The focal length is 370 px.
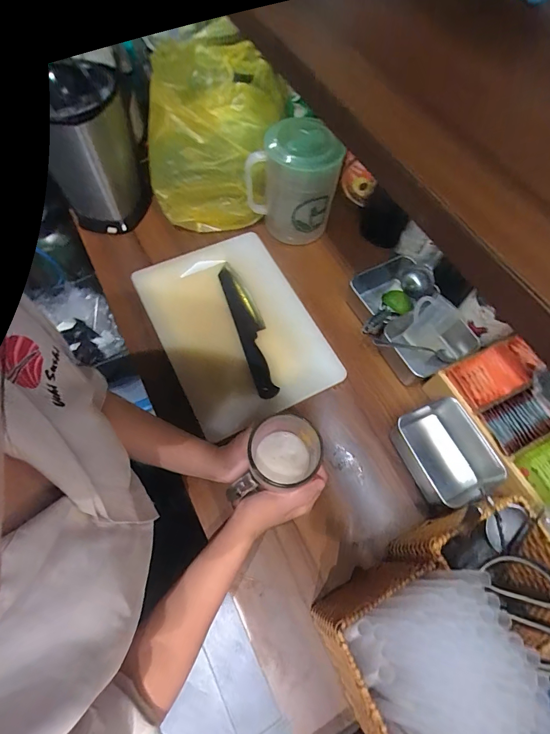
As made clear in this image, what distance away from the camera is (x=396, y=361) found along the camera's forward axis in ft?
1.971

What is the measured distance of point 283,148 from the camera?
0.609 metres

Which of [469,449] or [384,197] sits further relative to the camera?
[384,197]

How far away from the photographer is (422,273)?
24.52 inches

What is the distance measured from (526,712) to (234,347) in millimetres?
504

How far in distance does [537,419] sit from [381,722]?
0.421 metres

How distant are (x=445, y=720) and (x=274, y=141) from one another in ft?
2.464

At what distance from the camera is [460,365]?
0.542 meters

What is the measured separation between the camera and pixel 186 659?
13.54 inches

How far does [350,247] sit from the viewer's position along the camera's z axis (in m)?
0.798

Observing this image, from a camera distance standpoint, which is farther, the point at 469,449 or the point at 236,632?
the point at 236,632

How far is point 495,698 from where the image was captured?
0.870ft

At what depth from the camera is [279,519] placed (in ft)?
1.318

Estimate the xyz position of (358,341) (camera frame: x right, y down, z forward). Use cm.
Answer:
(14.6, -4.4, 64.0)

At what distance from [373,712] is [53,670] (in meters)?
0.267

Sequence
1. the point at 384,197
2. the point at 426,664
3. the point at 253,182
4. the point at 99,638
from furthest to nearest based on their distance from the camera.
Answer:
the point at 253,182
the point at 384,197
the point at 426,664
the point at 99,638

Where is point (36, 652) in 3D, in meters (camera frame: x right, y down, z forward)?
(-0.133, 0.159, 0.204)

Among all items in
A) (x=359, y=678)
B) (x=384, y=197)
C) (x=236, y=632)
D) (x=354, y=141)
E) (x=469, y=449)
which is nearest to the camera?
(x=359, y=678)

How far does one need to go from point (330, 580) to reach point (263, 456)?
0.204 metres

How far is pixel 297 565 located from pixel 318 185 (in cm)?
56.3

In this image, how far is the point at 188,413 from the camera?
1.887 ft

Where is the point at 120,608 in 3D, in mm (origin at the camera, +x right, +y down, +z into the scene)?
(-112, 175, 265)

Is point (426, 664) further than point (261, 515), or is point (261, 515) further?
point (261, 515)
